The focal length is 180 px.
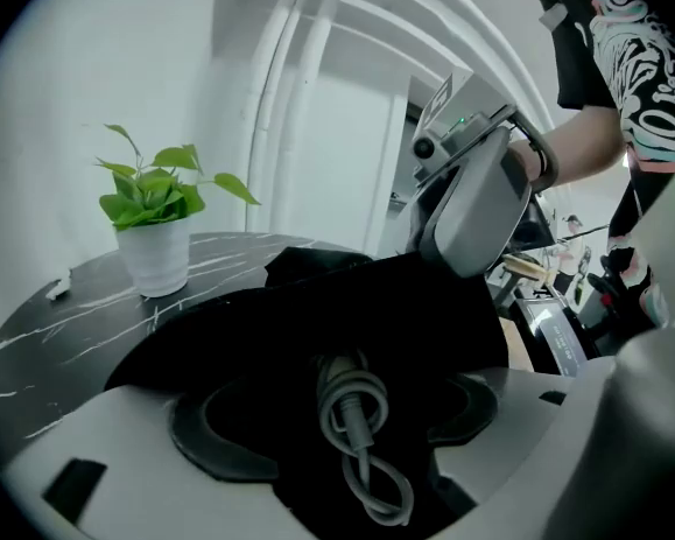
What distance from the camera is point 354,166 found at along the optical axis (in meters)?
0.899

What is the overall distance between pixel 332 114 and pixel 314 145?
203 millimetres

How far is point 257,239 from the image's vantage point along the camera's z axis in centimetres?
46.1

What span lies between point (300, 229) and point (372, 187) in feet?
1.655

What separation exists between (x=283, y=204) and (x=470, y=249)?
2.429 ft

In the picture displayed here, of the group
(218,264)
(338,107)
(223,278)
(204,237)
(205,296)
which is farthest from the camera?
(338,107)

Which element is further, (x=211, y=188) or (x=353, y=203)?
(x=353, y=203)

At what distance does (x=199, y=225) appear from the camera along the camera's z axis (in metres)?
0.631

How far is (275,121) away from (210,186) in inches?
14.86

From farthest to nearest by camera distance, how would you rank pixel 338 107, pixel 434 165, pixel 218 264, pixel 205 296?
pixel 338 107
pixel 218 264
pixel 205 296
pixel 434 165

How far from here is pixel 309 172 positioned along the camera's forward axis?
818 mm

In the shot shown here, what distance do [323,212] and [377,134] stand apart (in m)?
0.568

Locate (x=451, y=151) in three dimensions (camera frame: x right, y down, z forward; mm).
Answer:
(84, -87, 102)

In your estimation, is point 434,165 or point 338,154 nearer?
point 434,165

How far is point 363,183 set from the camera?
96.3 cm

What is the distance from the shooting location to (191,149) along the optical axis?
7.05 inches

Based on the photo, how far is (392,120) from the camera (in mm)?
843

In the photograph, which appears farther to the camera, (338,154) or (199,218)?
(338,154)

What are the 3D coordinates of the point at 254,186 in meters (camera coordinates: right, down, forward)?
(-0.329, -0.334, 0.624)

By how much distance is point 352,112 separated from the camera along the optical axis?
2.504 ft

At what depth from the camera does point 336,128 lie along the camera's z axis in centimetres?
77.5

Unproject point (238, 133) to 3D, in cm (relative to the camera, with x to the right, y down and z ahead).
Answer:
(-37.0, -50.9, 50.8)

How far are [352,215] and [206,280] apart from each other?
2.976 feet
